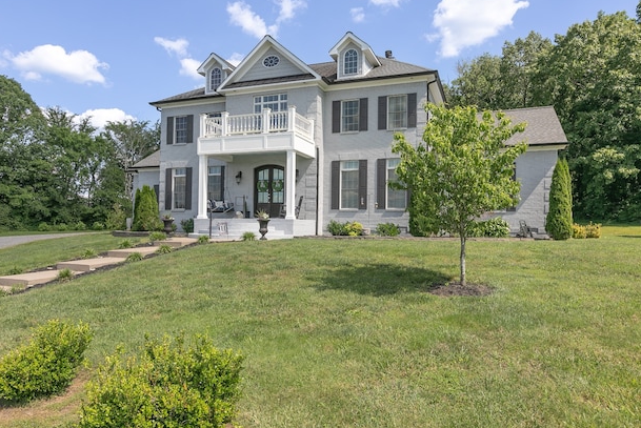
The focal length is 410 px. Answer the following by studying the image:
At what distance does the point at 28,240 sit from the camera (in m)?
20.5

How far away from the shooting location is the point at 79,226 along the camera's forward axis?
31.3m

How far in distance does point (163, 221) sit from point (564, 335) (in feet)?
52.8

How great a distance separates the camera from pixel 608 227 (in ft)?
69.1

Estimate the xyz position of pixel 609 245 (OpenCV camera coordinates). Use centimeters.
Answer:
(720, 79, 1037)

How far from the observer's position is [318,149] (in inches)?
690

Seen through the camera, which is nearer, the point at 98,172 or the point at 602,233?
the point at 602,233

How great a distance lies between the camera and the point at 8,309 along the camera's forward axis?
277 inches

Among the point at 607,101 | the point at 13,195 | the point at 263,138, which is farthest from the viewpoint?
the point at 13,195

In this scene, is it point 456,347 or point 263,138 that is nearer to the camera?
point 456,347

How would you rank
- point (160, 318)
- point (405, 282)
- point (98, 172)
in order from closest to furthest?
point (160, 318) → point (405, 282) → point (98, 172)

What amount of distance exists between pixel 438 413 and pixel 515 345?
1611 millimetres

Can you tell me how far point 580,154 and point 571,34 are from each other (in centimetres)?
778

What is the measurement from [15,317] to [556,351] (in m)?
7.60

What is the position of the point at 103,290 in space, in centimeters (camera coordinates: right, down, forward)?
(-423, 150, 801)

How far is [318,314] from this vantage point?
577 cm

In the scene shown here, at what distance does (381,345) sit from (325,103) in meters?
14.8

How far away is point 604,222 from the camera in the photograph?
76.7ft

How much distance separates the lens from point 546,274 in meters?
7.47

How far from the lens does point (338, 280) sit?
7.65 metres

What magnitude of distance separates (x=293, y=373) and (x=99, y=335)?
2.95m

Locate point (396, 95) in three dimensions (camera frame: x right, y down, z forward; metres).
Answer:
(3.08, -4.83, 16.87)

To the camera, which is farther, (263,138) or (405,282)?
(263,138)
